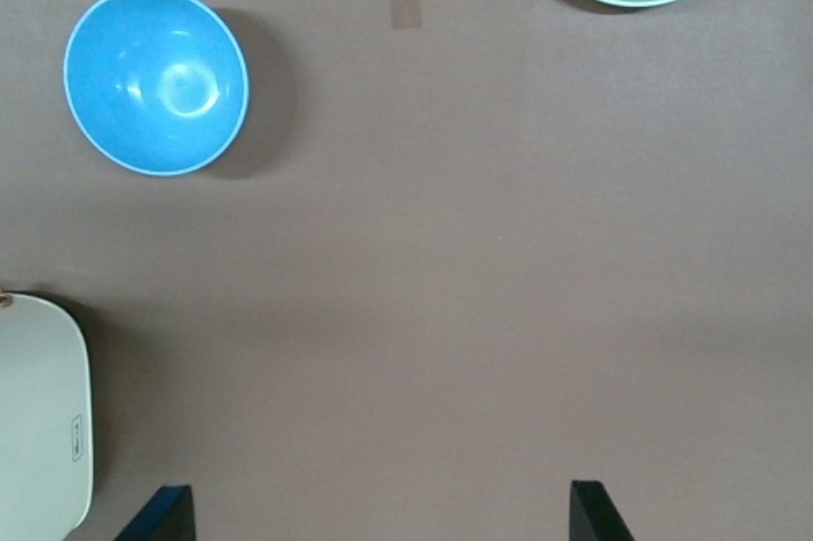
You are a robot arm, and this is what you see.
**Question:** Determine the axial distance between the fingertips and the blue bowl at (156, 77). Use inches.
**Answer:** 13.9 inches

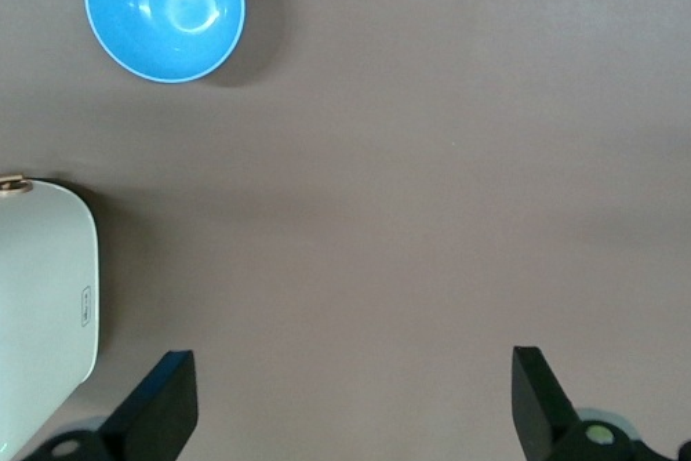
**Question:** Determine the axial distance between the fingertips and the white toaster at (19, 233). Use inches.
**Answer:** 10.9 inches

